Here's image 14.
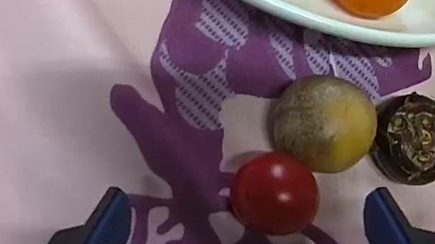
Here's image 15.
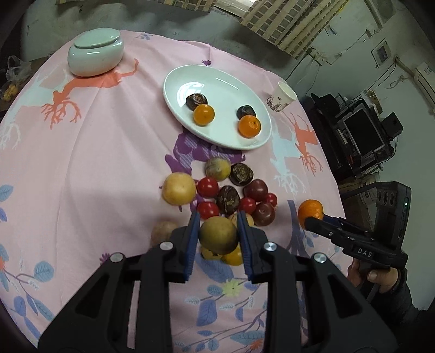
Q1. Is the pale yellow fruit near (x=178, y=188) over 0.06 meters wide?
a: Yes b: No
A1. b

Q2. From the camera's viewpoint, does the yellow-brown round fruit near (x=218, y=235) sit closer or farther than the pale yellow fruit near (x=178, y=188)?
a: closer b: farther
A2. a

